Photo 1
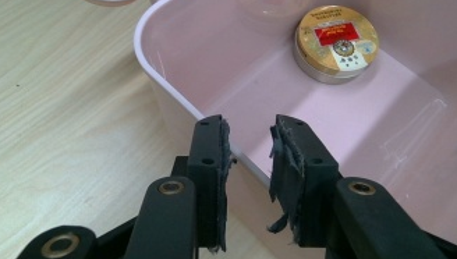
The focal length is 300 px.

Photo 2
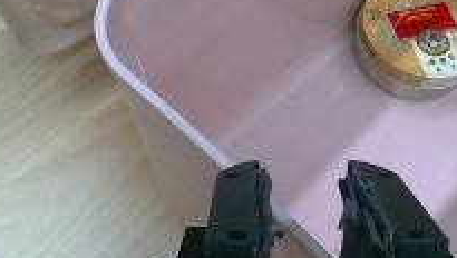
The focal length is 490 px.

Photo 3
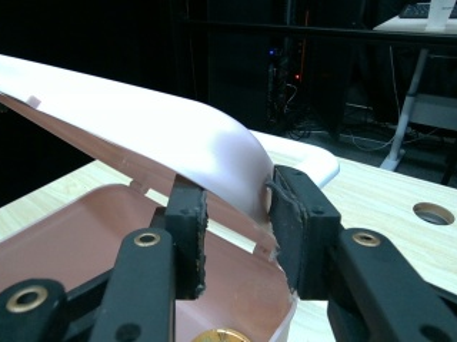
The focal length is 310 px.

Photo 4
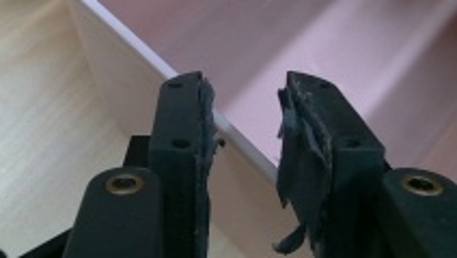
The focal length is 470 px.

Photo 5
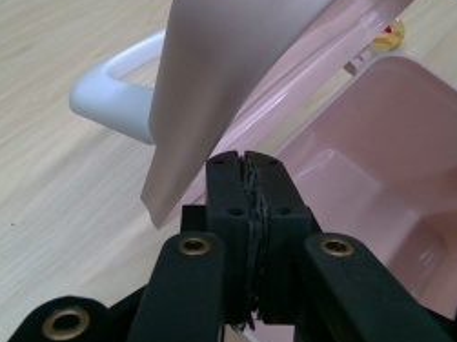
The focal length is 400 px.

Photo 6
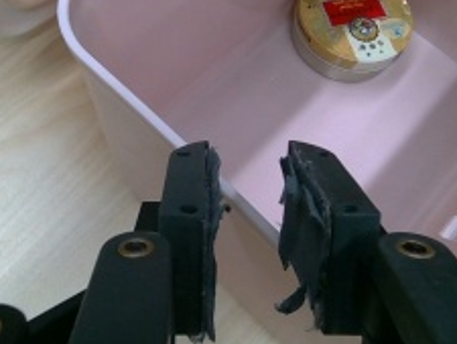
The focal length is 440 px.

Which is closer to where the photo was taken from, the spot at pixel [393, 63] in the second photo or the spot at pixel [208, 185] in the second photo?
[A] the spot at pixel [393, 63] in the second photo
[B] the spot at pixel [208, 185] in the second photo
B
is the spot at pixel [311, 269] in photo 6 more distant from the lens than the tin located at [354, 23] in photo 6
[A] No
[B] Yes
A
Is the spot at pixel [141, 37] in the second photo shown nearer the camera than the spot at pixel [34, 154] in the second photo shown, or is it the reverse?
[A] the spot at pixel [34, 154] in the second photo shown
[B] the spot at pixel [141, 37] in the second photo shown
B
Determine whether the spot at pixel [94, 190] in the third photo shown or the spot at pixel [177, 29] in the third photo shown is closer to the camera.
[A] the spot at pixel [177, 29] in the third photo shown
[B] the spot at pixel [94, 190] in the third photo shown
B
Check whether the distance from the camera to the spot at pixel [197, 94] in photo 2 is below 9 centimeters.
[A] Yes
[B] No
B
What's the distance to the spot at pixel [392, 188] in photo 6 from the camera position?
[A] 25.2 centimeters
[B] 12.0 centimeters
A
